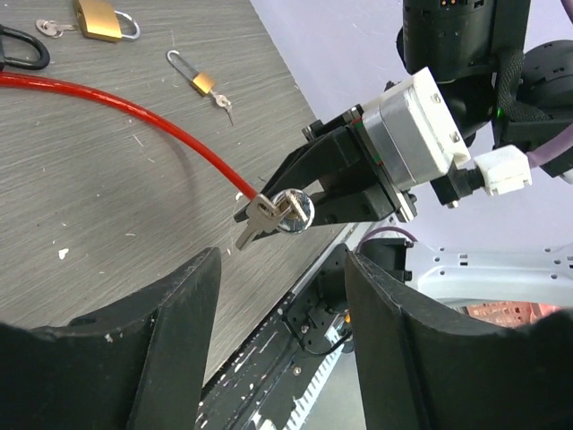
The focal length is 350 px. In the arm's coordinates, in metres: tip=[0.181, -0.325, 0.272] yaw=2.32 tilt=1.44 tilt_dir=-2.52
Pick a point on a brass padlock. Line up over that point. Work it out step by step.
Brass padlock: pixel (96, 15)
Spot straight below the gripper: (87, 333)
Offset right in the picture ≈ -0.091 m (measured in the arm's xy plane; from this camera angle, the point appears right of the landing spot)
Offset up in the picture ≈ 0.334 m
Picture right, in the arm's axes = (cos(yaw), sin(yaw)) = (cos(2.32), sin(2.32)) = (-0.681, 0.732)
Picture up, in the arm's axes = (-sin(yaw), cos(yaw)) = (-0.732, -0.681)
Move = offset right × picture right + offset up × picture up = -0.091 × (-0.681, 0.732) + 0.334 × (-0.732, -0.681) = (-0.183, -0.294) m
Goal = tip + move = (0.181, -0.325) + (-0.183, -0.294) = (-0.002, -0.619) m
Distance to move = √((-0.183)² + (-0.294)²) = 0.346 m
Lined up already (within 0.02 m)? 0.346 ≥ 0.02, so no
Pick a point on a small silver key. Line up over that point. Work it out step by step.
Small silver key: pixel (50, 29)
Spot straight below the gripper: (87, 333)
Offset right in the picture ≈ -0.121 m
Offset up in the picture ≈ 0.296 m
Picture right, in the arm's axes = (cos(yaw), sin(yaw)) = (cos(2.32), sin(2.32)) = (-0.681, 0.732)
Picture up, in the arm's axes = (-sin(yaw), cos(yaw)) = (-0.732, -0.681)
Move = offset right × picture right + offset up × picture up = -0.121 × (-0.681, 0.732) + 0.296 × (-0.732, -0.681) = (-0.134, -0.290) m
Goal = tip + move = (0.181, -0.325) + (-0.134, -0.290) = (0.047, -0.615) m
Distance to move = √((-0.134)² + (-0.290)²) = 0.319 m
Lined up already (within 0.02 m)? 0.319 ≥ 0.02, so no
